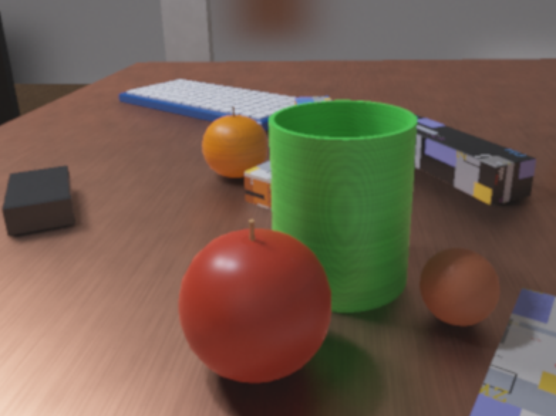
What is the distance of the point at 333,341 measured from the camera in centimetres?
30.0

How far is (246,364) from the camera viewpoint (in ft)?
0.795

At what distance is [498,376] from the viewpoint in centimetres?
27.2

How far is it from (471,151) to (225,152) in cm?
22.1

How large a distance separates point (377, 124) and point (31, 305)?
24.9 centimetres

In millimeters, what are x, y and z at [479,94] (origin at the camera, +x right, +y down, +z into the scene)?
(313, -177, 818)

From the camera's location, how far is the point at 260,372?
247 millimetres

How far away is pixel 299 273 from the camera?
248mm

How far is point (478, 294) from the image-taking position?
28.6 centimetres

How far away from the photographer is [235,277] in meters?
0.241

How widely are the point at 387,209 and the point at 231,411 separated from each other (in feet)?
0.436

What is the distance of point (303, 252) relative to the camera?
0.260 meters

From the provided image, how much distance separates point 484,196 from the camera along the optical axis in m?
0.457

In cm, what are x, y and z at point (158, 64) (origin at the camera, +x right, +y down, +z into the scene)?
(-26.6, -31.9, 115.8)

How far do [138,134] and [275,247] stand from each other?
466mm

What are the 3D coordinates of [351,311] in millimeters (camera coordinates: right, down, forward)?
(44, 61, 323)
